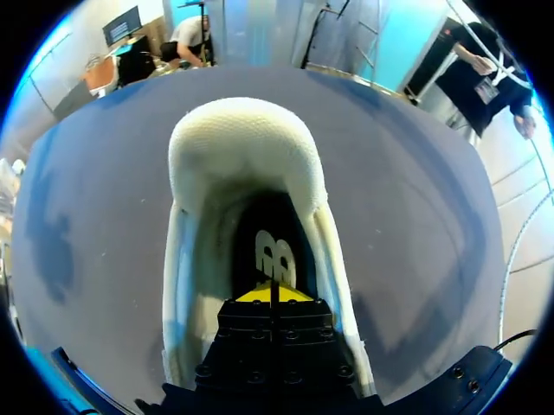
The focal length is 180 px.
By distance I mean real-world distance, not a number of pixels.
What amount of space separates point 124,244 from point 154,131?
0.138m

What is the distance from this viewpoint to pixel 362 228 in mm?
163

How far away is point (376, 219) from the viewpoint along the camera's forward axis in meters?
0.168

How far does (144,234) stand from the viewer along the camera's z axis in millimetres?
139

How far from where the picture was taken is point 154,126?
177 mm

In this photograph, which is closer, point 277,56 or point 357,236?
point 357,236

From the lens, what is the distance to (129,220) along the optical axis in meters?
0.140

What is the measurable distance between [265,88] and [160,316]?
0.966ft

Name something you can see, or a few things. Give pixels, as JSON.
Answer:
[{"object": "white shoe", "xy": [247, 148]}]

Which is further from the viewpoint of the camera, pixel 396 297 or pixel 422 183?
pixel 422 183

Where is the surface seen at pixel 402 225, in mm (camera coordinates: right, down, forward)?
(142, 15, 170)

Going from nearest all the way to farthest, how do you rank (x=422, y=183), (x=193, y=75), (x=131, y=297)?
1. (x=131, y=297)
2. (x=422, y=183)
3. (x=193, y=75)

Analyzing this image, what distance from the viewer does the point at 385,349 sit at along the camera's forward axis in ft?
0.407

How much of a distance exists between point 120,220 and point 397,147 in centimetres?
35.7

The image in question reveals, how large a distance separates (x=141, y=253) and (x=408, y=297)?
273 mm

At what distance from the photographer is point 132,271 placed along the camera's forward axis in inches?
4.96

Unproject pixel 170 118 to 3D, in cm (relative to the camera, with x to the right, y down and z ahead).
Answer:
(-13.3, -11.9, 18.3)

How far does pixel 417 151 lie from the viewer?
21.7 centimetres
